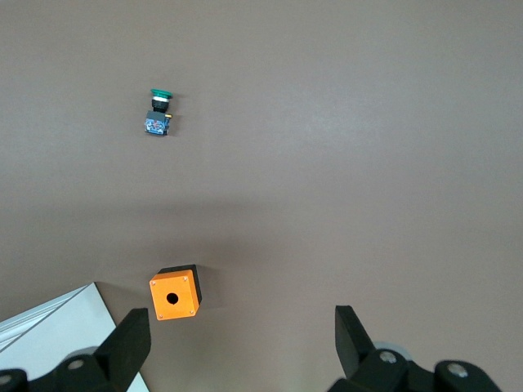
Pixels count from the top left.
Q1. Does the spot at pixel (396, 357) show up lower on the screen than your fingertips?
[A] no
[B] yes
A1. B

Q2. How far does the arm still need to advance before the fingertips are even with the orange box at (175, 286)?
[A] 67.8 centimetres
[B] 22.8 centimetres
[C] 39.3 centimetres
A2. C

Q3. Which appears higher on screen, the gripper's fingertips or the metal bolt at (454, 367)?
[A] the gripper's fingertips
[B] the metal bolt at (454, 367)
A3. A

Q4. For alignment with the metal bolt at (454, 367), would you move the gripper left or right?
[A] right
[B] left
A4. A

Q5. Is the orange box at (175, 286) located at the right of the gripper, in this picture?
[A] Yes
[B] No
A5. B

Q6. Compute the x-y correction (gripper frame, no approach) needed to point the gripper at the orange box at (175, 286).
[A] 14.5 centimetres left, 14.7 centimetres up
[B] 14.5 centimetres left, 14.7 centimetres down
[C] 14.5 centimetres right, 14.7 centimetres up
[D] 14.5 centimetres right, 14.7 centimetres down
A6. B

